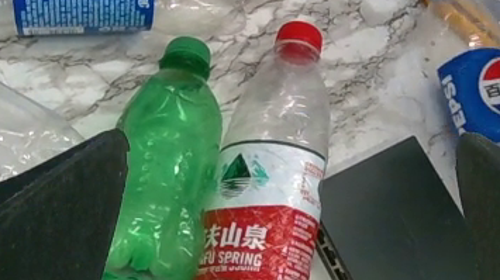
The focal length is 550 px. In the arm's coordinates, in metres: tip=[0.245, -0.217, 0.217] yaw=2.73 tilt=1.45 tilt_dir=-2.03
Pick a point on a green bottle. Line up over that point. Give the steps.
Green bottle: pixel (164, 182)
Where the gripper would land: (181, 265)
Offset right in the image ≈ -0.015 m
Offset up in the image ≈ 0.038 m
Image right, in the arm's axes = (cos(yaw), sin(yaw)) = (cos(2.73), sin(2.73)) = (-0.916, 0.400)
Image up, in the arm's axes = (-sin(yaw), cos(yaw)) = (-0.400, -0.916)
Move = offset right × image right + offset up × image up = -0.015 × (-0.916, 0.400) + 0.038 × (-0.400, -0.916) = (-0.001, -0.041) m
Goal = tip + move = (0.245, -0.217) + (-0.001, -0.041) = (0.244, -0.258) m
Length of the move = √((-0.001)² + (-0.041)²) = 0.041 m
Lined up before the move (within 0.02 m)? 0.041 ≥ 0.02, so no
